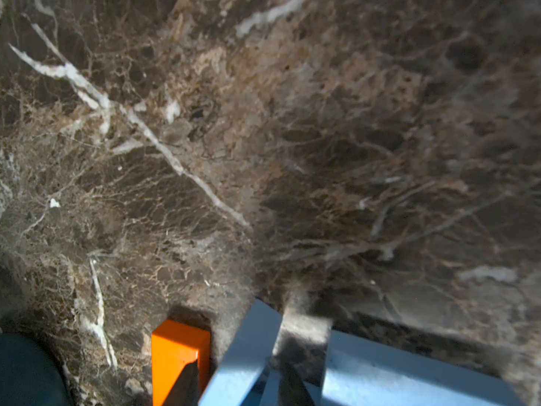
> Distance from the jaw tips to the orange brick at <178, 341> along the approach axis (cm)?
It's 2.6 centimeters.
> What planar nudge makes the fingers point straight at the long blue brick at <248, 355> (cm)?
About 0.4 centimeters to the right and 0.4 centimeters up.
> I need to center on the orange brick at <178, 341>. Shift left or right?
Confirmed: left.
